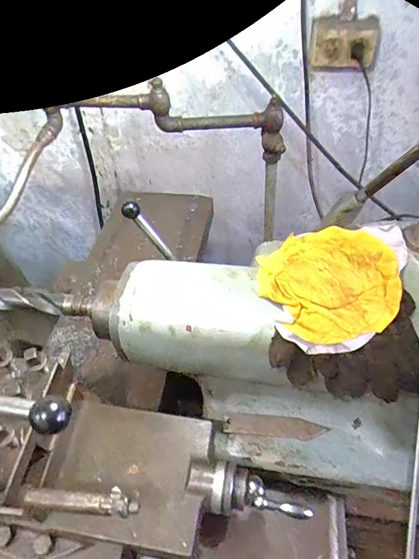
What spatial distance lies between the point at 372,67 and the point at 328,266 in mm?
584

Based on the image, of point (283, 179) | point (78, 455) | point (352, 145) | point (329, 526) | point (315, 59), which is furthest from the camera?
point (283, 179)

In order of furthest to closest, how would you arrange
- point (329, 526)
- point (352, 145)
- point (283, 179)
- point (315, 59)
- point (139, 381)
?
point (283, 179) → point (352, 145) → point (315, 59) → point (139, 381) → point (329, 526)

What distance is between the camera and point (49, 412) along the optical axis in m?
0.300

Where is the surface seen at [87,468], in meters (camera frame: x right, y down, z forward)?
(-0.139, 0.214, 0.446)

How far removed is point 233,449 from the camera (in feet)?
1.697

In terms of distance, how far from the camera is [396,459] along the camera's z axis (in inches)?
19.12

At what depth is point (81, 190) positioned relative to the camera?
3.907 ft

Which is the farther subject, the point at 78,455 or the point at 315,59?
the point at 315,59

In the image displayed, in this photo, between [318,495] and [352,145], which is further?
[352,145]

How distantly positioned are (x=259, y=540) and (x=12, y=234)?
49.57 inches

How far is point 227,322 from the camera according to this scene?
0.423 metres

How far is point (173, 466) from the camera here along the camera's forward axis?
1.459 ft

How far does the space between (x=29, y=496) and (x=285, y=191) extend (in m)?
0.913

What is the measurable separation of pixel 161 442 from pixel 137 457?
0.032 meters

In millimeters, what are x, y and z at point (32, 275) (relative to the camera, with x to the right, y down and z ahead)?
(-670, -17, 1483)

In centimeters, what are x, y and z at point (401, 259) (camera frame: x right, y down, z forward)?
(19.8, -2.0, 40.6)

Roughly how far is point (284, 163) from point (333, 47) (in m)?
0.312

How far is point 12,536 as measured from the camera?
445 mm

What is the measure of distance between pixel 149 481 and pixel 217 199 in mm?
842

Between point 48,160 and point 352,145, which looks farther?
point 48,160

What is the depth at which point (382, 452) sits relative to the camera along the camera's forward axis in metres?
0.495

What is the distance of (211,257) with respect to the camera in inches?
48.45
